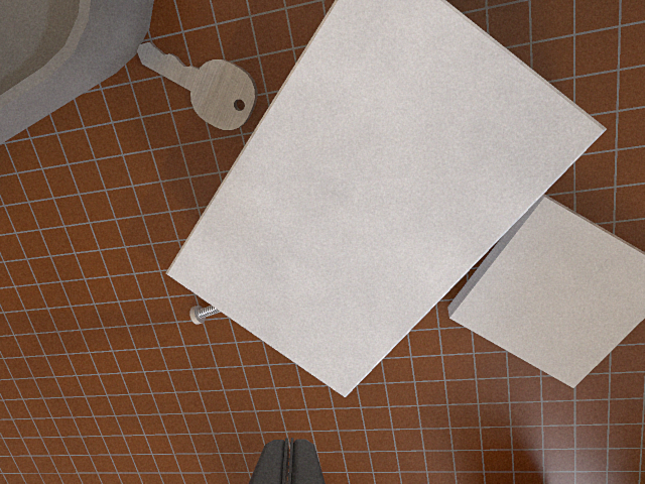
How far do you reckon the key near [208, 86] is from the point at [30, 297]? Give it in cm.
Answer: That's roughly 13.3cm.
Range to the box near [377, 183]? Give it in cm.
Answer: That's 13.4cm.
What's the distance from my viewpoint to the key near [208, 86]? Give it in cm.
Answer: It's about 16.2cm away.
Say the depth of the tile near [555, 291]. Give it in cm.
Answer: Its depth is about 16.2cm.
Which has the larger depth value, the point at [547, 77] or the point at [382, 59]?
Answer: The point at [547, 77], by depth.
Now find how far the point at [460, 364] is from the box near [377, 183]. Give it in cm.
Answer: Approximately 9.5cm.
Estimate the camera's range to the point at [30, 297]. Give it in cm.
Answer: The depth is 21.3cm.
